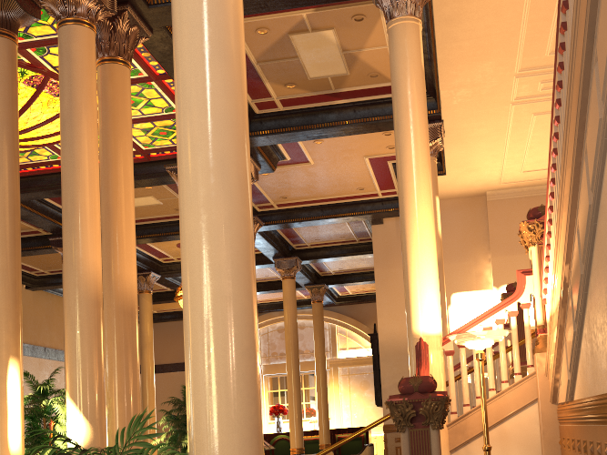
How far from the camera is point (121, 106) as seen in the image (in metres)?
8.96

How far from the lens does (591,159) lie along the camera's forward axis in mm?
4745

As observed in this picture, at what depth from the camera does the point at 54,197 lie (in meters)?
15.2

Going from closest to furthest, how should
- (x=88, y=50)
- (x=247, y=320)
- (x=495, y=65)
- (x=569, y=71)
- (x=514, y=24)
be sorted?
(x=247, y=320)
(x=569, y=71)
(x=88, y=50)
(x=514, y=24)
(x=495, y=65)

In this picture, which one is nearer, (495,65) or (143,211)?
(495,65)

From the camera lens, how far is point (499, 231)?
17424 mm

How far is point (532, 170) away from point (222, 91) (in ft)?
44.2

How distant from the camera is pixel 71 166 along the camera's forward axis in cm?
789

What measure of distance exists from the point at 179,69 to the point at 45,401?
5.32 meters

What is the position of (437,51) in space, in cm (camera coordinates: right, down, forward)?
(181, -238, 1126)

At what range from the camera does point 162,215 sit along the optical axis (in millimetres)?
17709

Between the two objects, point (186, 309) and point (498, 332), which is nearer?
point (186, 309)

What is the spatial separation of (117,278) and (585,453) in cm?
507

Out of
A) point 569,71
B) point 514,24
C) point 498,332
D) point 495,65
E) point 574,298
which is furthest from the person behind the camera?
point 495,65

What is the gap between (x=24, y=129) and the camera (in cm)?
1156

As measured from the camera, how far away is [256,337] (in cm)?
375

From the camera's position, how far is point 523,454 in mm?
7293

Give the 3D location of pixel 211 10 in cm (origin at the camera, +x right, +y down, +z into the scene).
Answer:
(-44, -101, 404)

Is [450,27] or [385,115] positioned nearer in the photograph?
[450,27]

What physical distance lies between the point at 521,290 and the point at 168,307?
22505 millimetres

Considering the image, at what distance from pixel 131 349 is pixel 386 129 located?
20.0ft

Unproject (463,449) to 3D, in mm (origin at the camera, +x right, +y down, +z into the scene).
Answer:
(1589, 2157, 7418)

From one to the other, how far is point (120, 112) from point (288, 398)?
12604 millimetres
